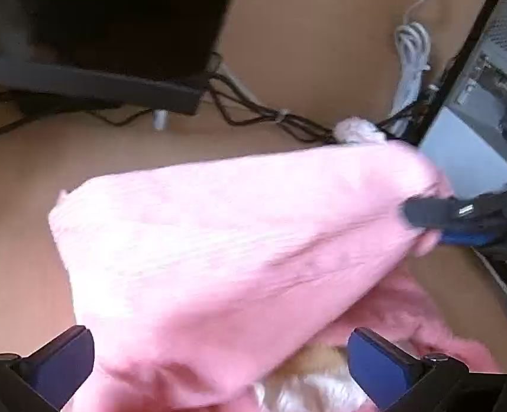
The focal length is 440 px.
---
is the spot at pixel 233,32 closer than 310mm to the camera no
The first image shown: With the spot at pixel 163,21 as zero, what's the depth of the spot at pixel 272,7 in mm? around 216mm
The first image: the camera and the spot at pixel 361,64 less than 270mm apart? no
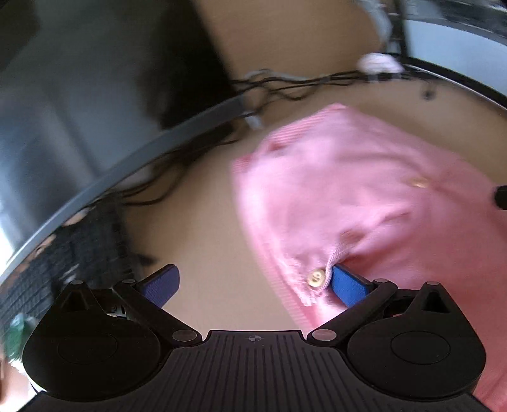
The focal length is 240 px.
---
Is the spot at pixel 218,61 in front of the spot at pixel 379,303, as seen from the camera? no
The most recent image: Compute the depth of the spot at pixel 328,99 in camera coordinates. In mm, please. around 341mm
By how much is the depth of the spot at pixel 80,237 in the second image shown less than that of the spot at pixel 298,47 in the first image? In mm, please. 256mm
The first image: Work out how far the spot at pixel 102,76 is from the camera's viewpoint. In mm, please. around 224mm
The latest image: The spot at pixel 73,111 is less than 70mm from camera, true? no
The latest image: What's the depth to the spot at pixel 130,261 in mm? around 221mm
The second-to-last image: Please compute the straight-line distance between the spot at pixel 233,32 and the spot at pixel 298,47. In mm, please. around 85mm
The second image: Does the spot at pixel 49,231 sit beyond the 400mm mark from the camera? no
